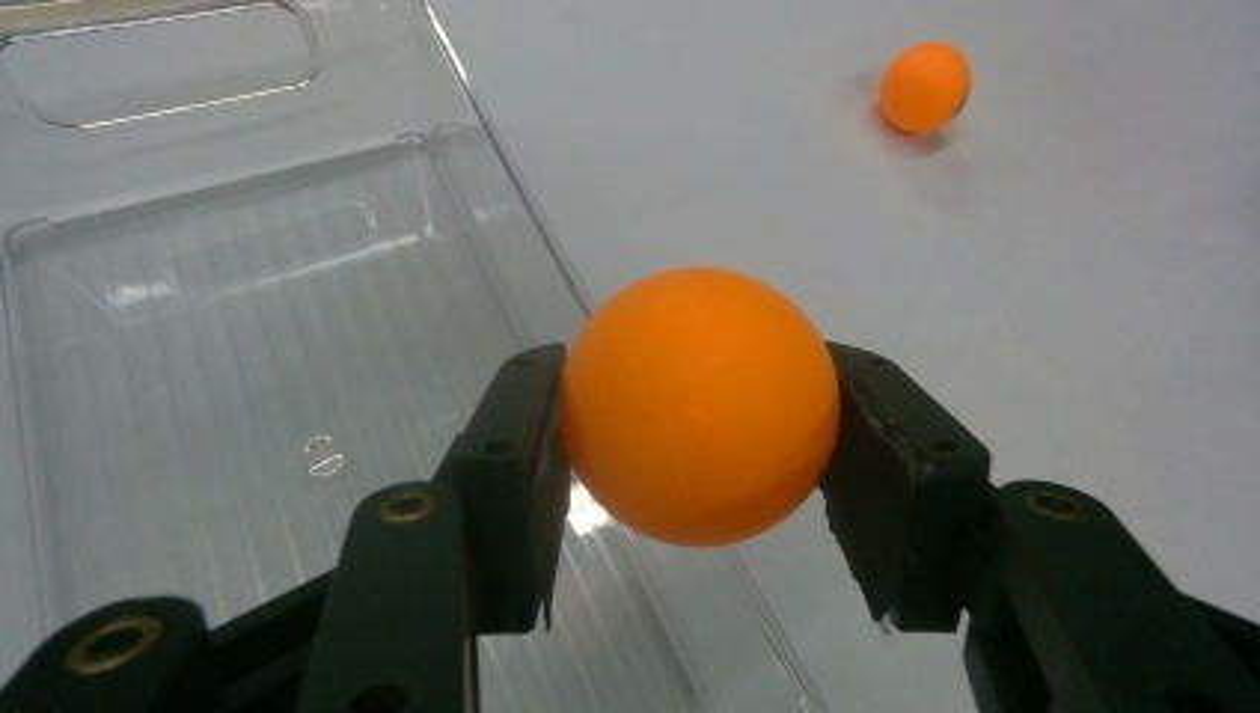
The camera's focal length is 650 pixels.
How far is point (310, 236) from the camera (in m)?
0.242
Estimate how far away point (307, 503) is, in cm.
19.9
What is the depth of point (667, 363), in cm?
6.9
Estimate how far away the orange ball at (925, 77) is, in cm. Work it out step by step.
Physical span ~ 3.9 cm
Edges: (925, 43), (925, 132)
Span in the image = 132 - 43 = 89 px
Depth = focal length * physical span / span in the image = 650 * 3.9 / 89 = 28.5 cm
